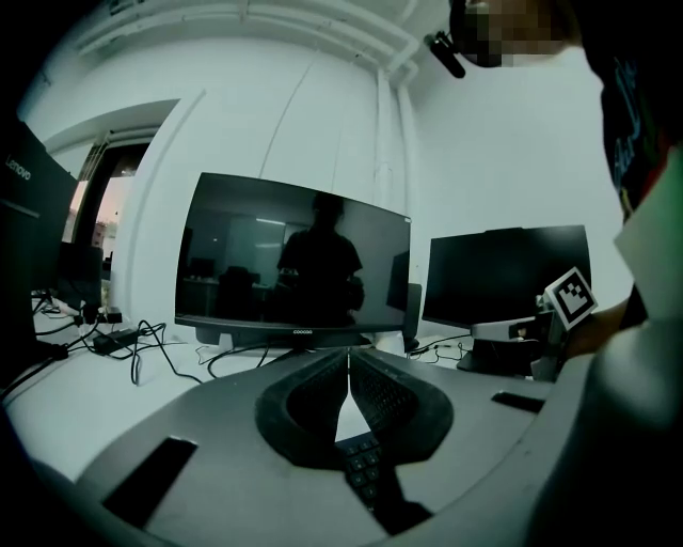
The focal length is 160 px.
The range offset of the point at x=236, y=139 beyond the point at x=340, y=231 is 8.2 cm.
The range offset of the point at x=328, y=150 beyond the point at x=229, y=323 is 35.4 cm.
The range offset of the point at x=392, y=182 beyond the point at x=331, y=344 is 20.7 cm.
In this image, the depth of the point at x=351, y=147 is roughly 71.4 cm.
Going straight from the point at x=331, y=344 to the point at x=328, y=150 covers 84.1 cm.
